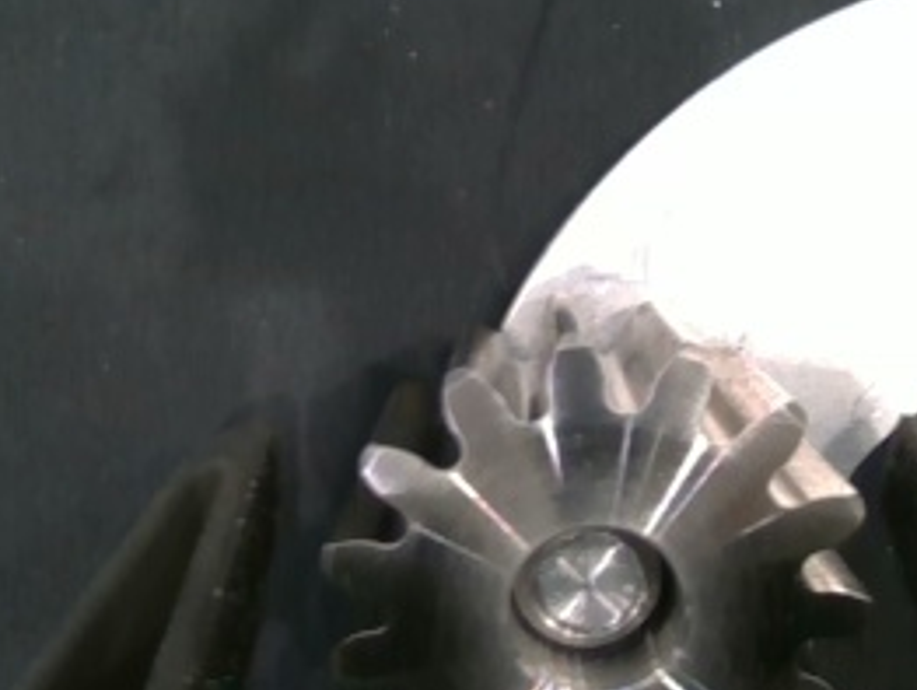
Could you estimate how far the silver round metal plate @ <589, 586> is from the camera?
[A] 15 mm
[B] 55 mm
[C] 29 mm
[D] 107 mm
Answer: [D]
